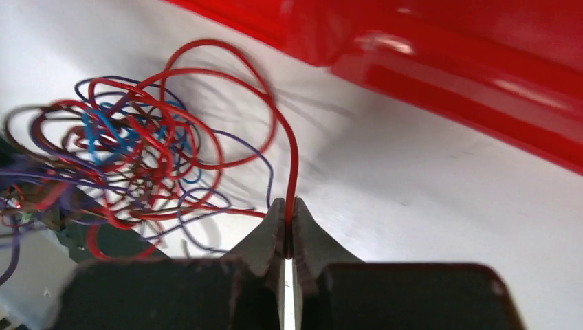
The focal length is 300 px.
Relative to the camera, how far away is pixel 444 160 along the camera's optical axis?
13.7 centimetres

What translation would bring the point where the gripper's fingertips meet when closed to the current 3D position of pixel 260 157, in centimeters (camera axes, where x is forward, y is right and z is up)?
(3.0, -1.8, 2.4)

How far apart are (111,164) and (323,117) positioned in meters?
0.13

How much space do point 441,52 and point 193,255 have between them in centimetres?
23.3

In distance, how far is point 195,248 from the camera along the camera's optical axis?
244mm

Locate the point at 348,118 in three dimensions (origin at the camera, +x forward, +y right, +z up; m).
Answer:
(0.148, 0.028, 0.024)

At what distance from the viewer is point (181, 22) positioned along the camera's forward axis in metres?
0.16

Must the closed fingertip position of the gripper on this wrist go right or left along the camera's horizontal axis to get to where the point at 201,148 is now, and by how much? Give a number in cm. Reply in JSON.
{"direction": "left", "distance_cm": 5.8}

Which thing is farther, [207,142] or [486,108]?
[207,142]

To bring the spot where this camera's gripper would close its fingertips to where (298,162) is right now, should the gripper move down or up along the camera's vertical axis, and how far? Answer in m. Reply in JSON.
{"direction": "up", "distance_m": 0.021}

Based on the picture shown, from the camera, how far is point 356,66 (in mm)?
99

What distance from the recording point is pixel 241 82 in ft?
0.53

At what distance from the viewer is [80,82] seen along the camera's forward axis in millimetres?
216

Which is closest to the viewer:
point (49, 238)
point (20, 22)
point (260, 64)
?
point (260, 64)

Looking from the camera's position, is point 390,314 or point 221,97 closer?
point 390,314

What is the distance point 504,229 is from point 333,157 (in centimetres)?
8.8

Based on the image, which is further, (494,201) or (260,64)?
(260,64)

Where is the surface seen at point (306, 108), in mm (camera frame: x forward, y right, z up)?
(155, 7, 31)

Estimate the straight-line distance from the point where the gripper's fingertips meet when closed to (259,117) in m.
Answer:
0.05

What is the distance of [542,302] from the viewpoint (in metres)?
0.14

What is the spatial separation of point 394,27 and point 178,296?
8.9 centimetres

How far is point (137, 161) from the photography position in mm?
184

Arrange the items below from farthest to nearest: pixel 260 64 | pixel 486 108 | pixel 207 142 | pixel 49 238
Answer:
1. pixel 49 238
2. pixel 207 142
3. pixel 260 64
4. pixel 486 108

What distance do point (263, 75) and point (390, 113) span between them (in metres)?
0.07

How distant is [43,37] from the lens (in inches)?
8.52

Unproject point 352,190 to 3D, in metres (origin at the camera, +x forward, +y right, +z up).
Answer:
(0.163, 0.033, -0.012)

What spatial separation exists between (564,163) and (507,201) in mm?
46
